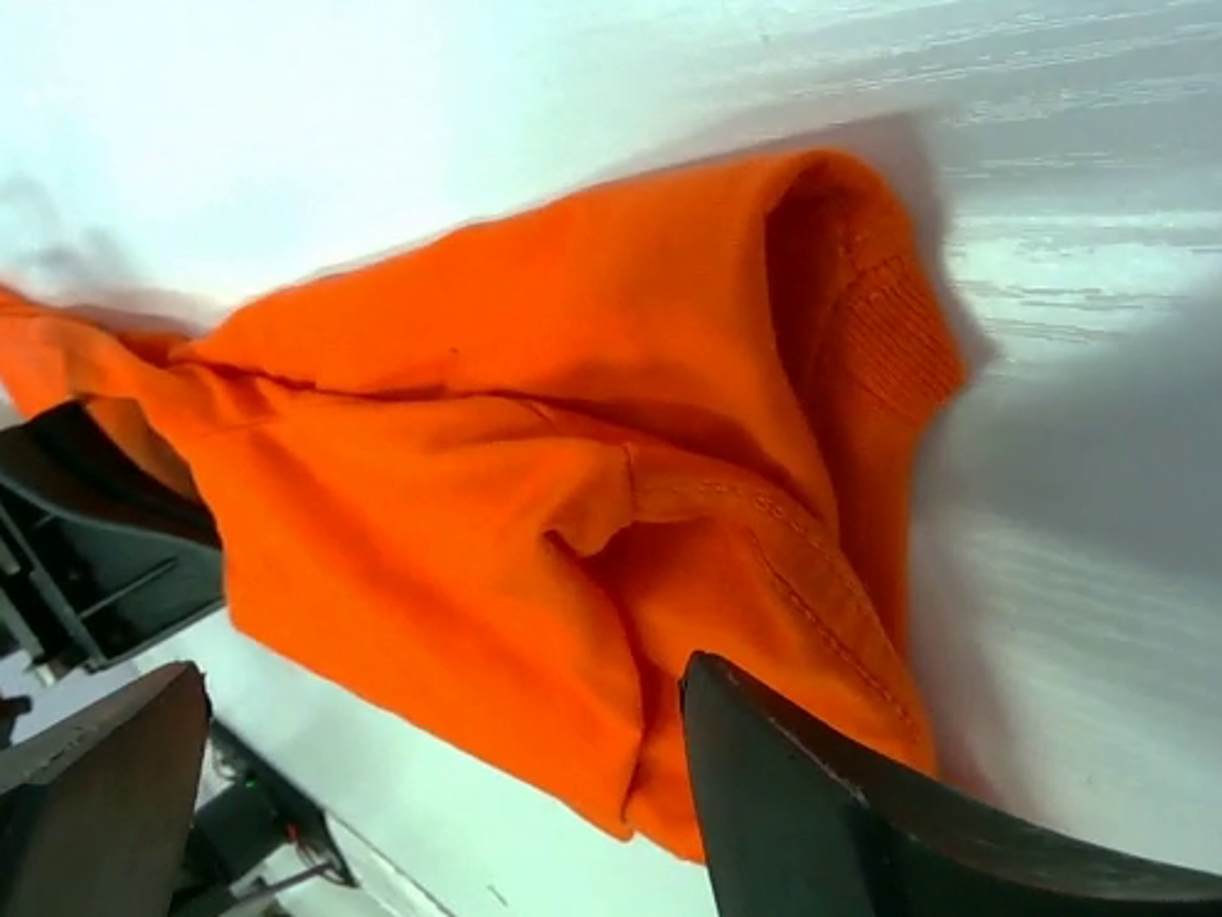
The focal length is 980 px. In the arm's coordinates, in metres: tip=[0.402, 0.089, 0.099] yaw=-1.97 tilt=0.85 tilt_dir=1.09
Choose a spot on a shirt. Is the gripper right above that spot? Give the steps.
Shirt: at (550, 494)
Where the gripper would land: (656, 522)
Gap right in the picture ~ -0.021 m
Gap up in the picture ~ -0.004 m
Picture right, in the arm's axes = (cos(yaw), sin(yaw)) = (cos(-1.97), sin(-1.97)) = (-0.389, -0.921)
Picture up, in the arm's axes = (-sin(yaw), cos(yaw)) = (0.921, -0.389)
Move = gap right * picture right + gap up * picture up = -0.021 * (-0.389, -0.921) + (-0.004) * (0.921, -0.389) = (0.004, 0.021) m
Target = tip + move = (0.402, 0.089) + (0.004, 0.021) = (0.406, 0.110) m
Distance to move = sqrt(0.004**2 + 0.021**2) = 0.021 m
Lined up (within 0.02 m)? 0.021 >= 0.02, so no
